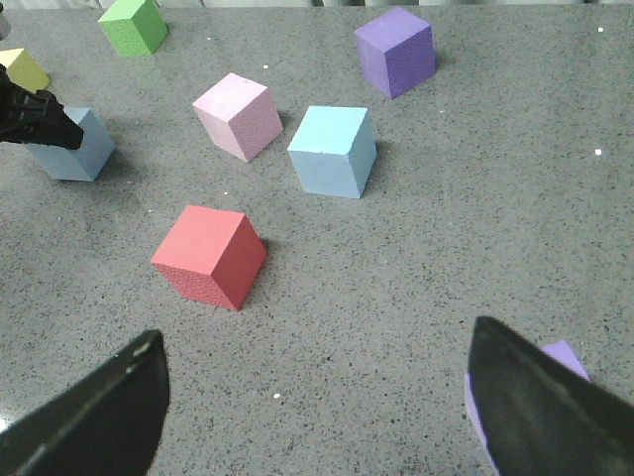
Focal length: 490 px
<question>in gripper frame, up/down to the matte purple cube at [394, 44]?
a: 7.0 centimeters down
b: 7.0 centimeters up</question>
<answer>b</answer>
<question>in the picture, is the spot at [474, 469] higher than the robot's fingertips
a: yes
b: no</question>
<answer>b</answer>
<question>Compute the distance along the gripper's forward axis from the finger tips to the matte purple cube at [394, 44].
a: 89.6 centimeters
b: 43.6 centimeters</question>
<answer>b</answer>
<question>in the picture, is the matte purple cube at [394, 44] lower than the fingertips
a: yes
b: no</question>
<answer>b</answer>
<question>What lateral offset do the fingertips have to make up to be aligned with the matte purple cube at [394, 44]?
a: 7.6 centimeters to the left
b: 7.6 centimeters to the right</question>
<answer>b</answer>
